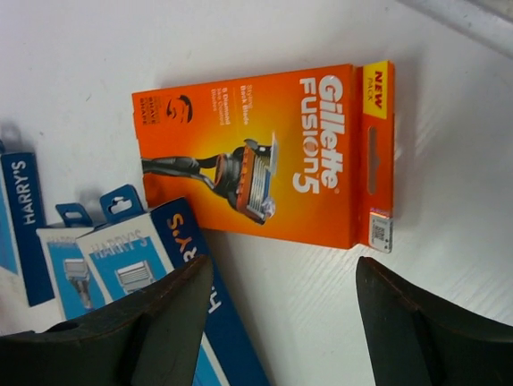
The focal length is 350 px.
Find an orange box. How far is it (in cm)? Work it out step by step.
Pixel: (281, 156)
Opposite edges: (263, 76), (263, 235)
Apparent span = 235 − 76 = 159 px
Physical span ≈ 9.7 cm
Distance = focal length × physical span ÷ apparent span = 350 × 9.7 ÷ 159 = 21.4 cm
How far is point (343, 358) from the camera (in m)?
0.25
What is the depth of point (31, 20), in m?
0.36
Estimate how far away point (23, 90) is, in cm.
39.4
